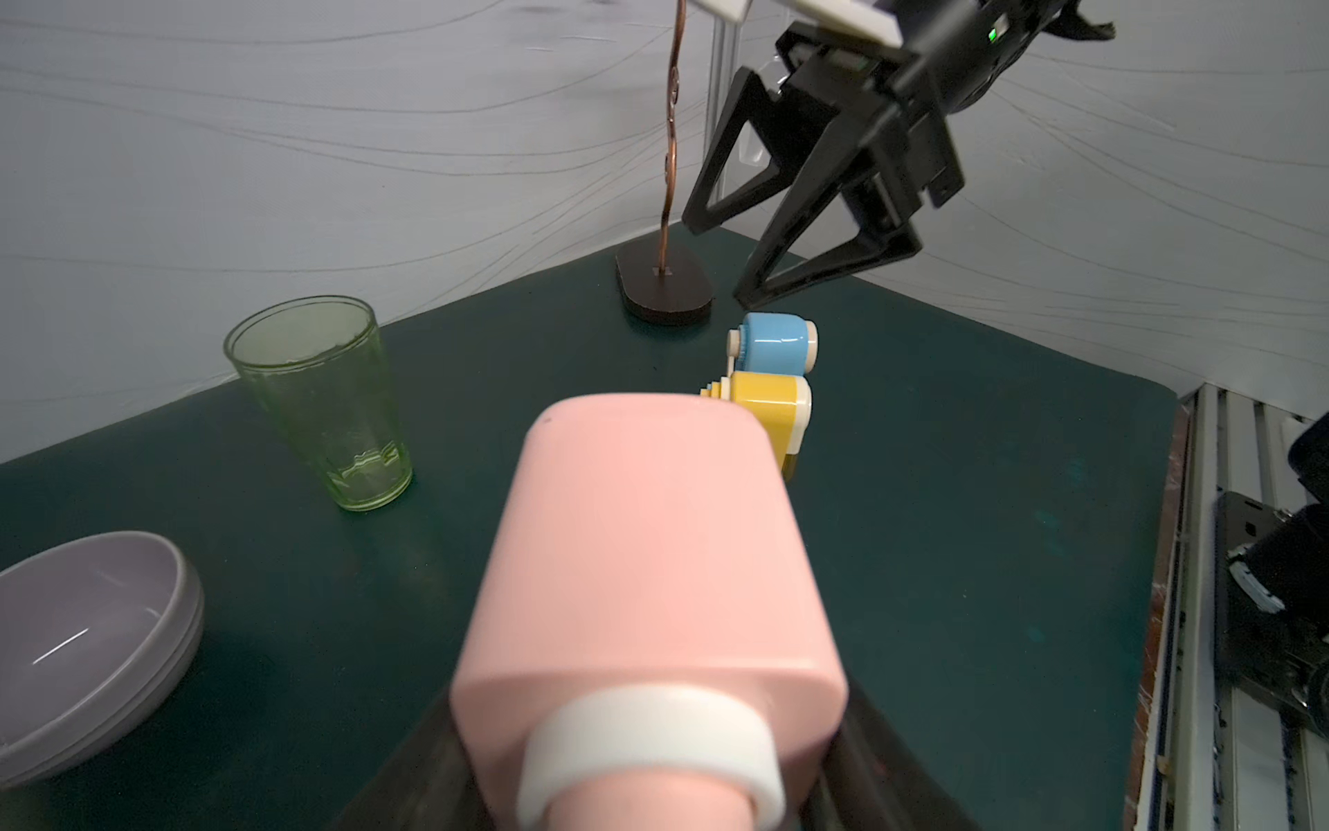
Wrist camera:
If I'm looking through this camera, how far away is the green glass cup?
I'd say 0.282 m.
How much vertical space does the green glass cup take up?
It stands 0.131 m high.
